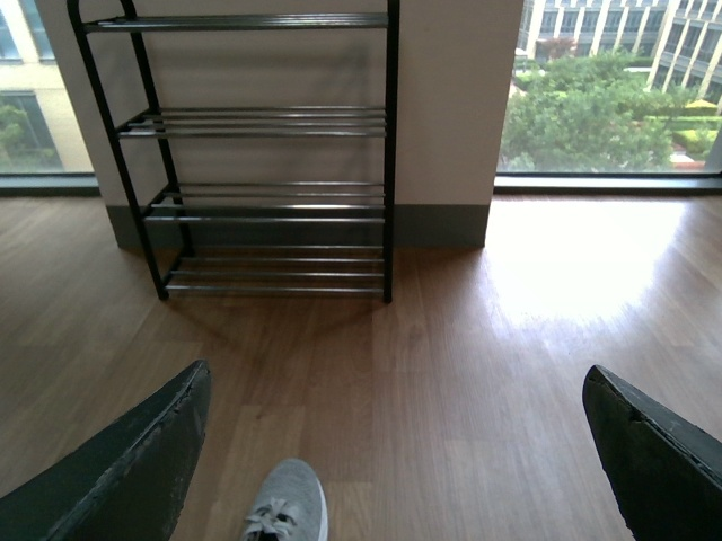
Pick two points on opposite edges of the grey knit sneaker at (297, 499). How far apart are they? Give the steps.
Real size ≈ 8.4 cm
Edges: (255, 499), (324, 499)
Size in the image = 324 - 255 = 69 px
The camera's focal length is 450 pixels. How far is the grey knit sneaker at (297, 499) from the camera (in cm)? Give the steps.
Depth = focal length * real size / size in the image = 450 * 8.4 / 69 = 54.8 cm
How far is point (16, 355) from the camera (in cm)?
79.2
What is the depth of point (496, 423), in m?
0.69
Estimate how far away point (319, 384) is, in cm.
74.7
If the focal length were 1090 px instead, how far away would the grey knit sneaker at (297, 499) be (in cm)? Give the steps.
Depth = focal length * real size / size in the image = 1090 * 8.4 / 69 = 132.7 cm
